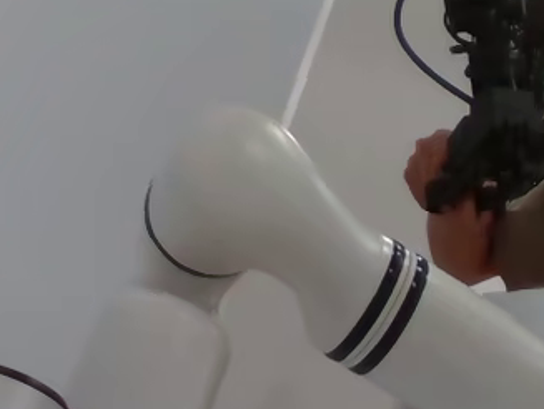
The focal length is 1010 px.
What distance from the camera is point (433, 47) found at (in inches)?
80.62

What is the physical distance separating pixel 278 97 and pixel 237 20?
0.244 ft

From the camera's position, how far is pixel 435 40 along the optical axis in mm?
2051

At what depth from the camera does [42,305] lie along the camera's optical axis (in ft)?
2.52

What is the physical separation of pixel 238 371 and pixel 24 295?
3.527 feet

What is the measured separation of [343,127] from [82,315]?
1.26 meters

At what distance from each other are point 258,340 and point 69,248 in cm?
108.0

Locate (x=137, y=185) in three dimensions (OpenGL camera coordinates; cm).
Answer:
(-10.6, 1.5, -79.7)

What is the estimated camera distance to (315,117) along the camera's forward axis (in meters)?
1.98

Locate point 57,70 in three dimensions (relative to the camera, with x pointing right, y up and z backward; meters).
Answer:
(-0.173, 0.108, -0.810)

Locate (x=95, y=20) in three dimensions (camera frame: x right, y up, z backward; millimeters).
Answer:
(-144, 151, -823)

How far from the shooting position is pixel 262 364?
5.976 ft

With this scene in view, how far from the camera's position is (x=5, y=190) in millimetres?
785

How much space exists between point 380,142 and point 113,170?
4.044ft

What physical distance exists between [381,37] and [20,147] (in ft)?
4.41

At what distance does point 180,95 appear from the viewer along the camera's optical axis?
817 millimetres

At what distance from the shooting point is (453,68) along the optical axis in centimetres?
204.0

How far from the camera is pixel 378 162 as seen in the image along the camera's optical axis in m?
1.97
